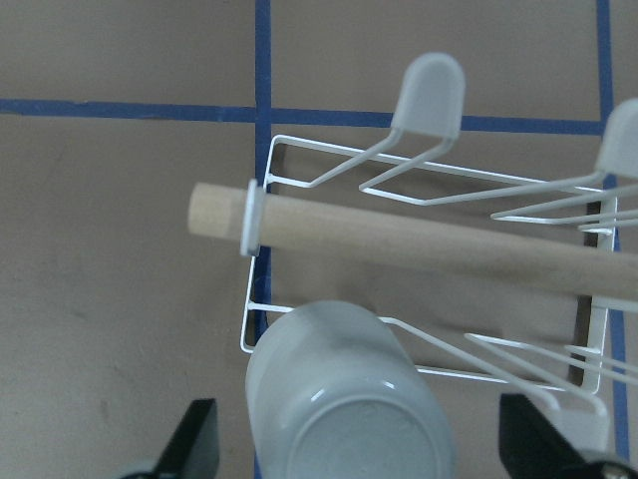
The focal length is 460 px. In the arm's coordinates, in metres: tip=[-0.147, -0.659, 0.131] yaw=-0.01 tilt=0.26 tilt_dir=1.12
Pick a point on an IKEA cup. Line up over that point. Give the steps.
IKEA cup: pixel (343, 405)
Going straight down, the gripper lands at: (355, 406)
Offset right in the picture ≈ -0.008 m
Offset up in the picture ≈ 0.007 m
Picture right, in the arm's axes = (cos(yaw), sin(yaw)) = (cos(-0.01), sin(-0.01)) = (1.000, -0.010)
Picture up, in the arm's axes = (-sin(yaw), cos(yaw)) = (0.010, 1.000)
Move = offset right × picture right + offset up × picture up = -0.008 × (1.000, -0.010) + 0.007 × (0.010, 1.000) = (-0.008, 0.007) m
New position = tip + move = (-0.147, -0.659) + (-0.008, 0.007) = (-0.155, -0.652) m
Distance to move = √((-0.008)² + 0.007²) = 0.011 m
Already lined up (within 0.02 m)? 0.011 < 0.02, so yes
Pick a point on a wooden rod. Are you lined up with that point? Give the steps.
Wooden rod: pixel (420, 239)
Going straight down, the gripper lands at: (355, 406)
Offset right in the picture ≈ 0.010 m
Offset up in the picture ≈ 0.052 m
Picture right, in the arm's axes = (cos(yaw), sin(yaw)) = (cos(-0.01), sin(-0.01)) = (1.000, -0.010)
Picture up, in the arm's axes = (-sin(yaw), cos(yaw)) = (0.010, 1.000)
Move = offset right × picture right + offset up × picture up = 0.010 × (1.000, -0.010) + 0.052 × (0.010, 1.000) = (0.011, 0.052) m
New position = tip + move = (-0.147, -0.659) + (0.011, 0.052) = (-0.136, -0.607) m
Distance to move = √(0.011² + 0.052²) = 0.053 m
Lined up (within 0.02 m)? 0.053 ≥ 0.02, so no
